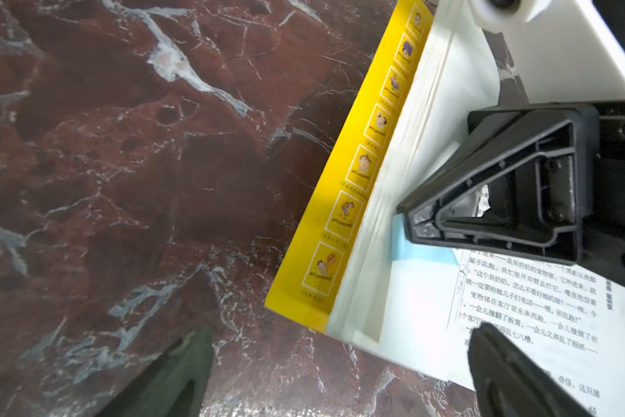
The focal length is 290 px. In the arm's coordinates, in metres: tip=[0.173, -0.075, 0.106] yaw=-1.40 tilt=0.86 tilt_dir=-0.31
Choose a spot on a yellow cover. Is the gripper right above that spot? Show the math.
Yellow cover: at (304, 289)
Spot straight below the gripper: (289, 311)
Error right in the image ≈ 0.007 m
Error up in the image ≈ 0.009 m
Image right, in the arm's axes = (cos(yaw), sin(yaw)) = (cos(-1.40), sin(-1.40)) = (0.170, -0.985)
Image up, in the arm's axes = (-sin(yaw), cos(yaw)) = (0.985, 0.170)
Move = error right × image right + error up × image up = 0.007 × (0.170, -0.985) + 0.009 × (0.985, 0.170) = (0.010, -0.005) m
New position = tip + move = (0.173, -0.075) + (0.010, -0.005) = (0.183, -0.080) m
Length of the move = √(0.010² + (-0.005)²) = 0.011 m
Lined up (within 0.02 m)? 0.011 < 0.02, so yes
